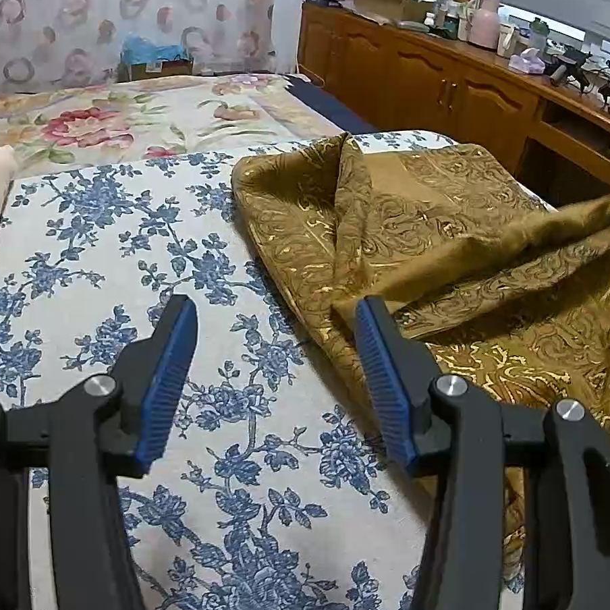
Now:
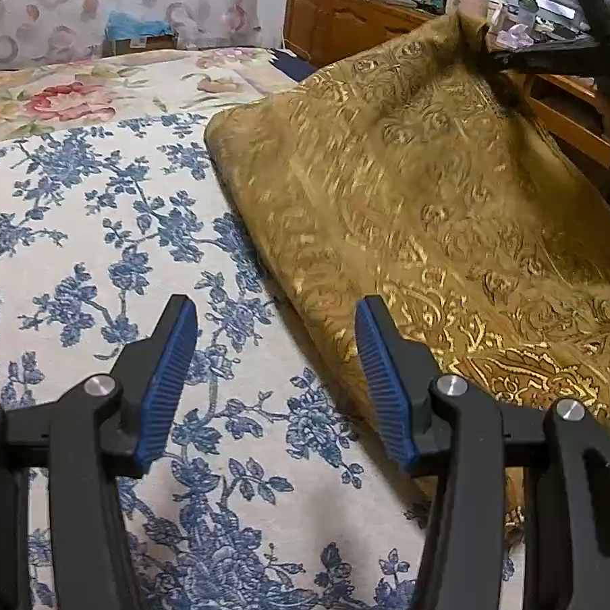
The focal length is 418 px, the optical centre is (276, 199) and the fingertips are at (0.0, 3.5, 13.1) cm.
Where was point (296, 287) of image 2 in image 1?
[323, 332]
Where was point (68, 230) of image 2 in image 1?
[104, 272]
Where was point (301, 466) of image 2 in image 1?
[334, 494]
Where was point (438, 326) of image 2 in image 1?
[465, 353]
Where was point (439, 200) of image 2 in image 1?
[456, 239]
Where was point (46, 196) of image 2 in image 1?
[80, 237]
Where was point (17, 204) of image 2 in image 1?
[51, 244]
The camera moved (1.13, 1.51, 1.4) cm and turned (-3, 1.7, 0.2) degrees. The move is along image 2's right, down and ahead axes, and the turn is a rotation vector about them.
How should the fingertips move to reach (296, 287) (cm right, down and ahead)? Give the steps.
Match in image 1: (323, 332)
Lens distortion: too large to triangulate
Estimated depth ≈ 21.0 cm
Right of the camera = (x - centre x) × depth / focal length = (296 - 276) × 21.0 / 418 = 1.0 cm
Down from the camera = (y - centre y) × depth / focal length = (287 - 199) × 21.0 / 418 = 4.4 cm
Offset = (right, down, depth) - fingertips = (1.0, 4.4, 21.0) - (0.0, 3.5, 13.1) = (1.0, 0.9, 7.9) cm
Would the fingertips close on that exact spot? no
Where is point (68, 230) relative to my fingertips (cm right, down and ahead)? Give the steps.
Match in image 1: (104, 272)
Lens distortion: too large to triangulate
Estimated depth ≈ 23.7 cm
Right of the camera ≈ -13.0 cm
Down from the camera ≈ 2.0 cm
Offset = (right, down, depth) - fingertips = (-13.0, 2.0, 23.7) - (0.0, 3.5, 13.1) = (-13.0, -1.5, 10.6) cm
Would the fingertips close on that exact spot? no
